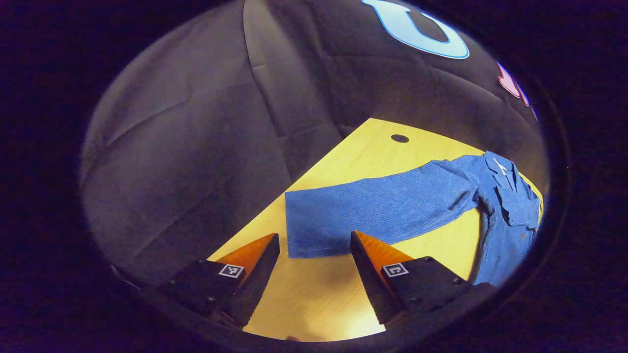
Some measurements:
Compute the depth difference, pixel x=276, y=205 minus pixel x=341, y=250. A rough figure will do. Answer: ~7 centimeters
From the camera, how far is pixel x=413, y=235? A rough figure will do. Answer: ~16 centimeters
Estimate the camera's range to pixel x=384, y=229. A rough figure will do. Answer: ~18 centimeters
